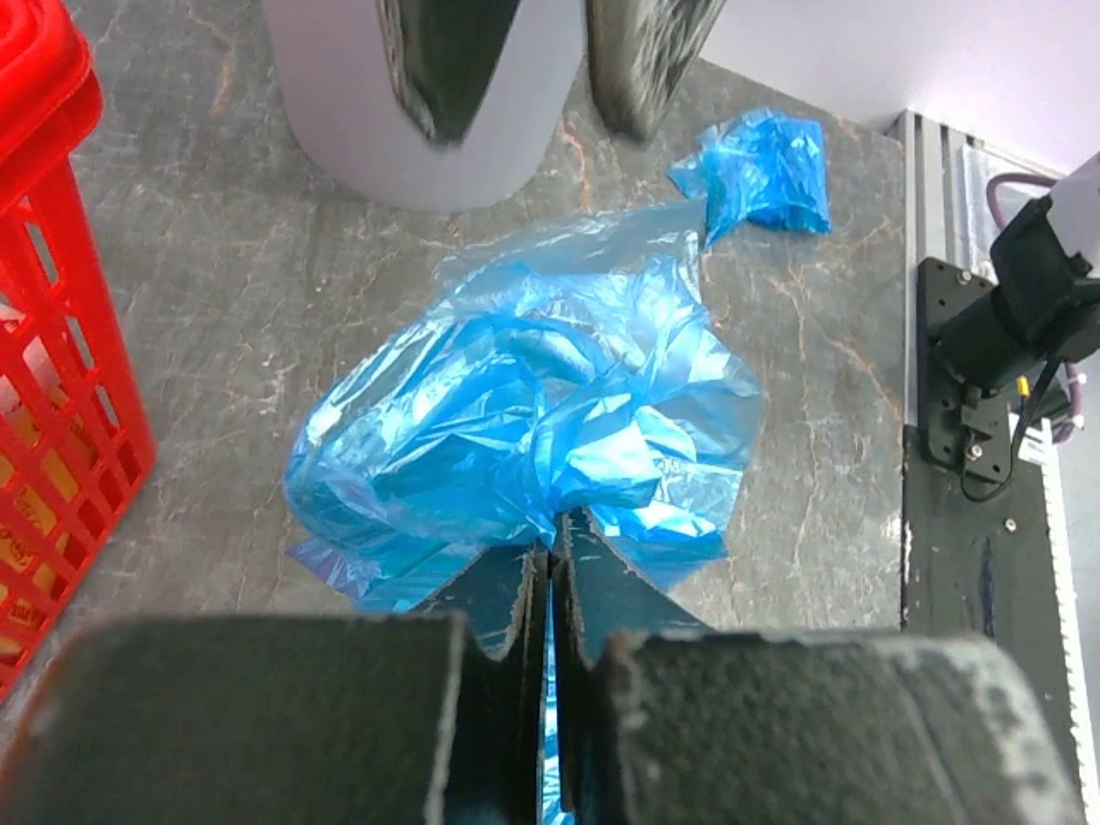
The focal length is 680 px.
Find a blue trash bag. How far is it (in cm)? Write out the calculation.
Position in the image: (758, 167)
Opposite edges: (675, 183), (824, 167)
Apparent span = sqrt((824 - 675)^2 + (183 - 167)^2) = 150 px
True span ≈ 12.7 cm
Distance = focal length * true span / apparent span = 680 * 12.7 / 150 = 57.6 cm
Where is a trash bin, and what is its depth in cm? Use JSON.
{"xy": [74, 428], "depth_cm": 25.3}
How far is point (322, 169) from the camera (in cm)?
46.4
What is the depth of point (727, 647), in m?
0.033
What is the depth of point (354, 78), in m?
0.380
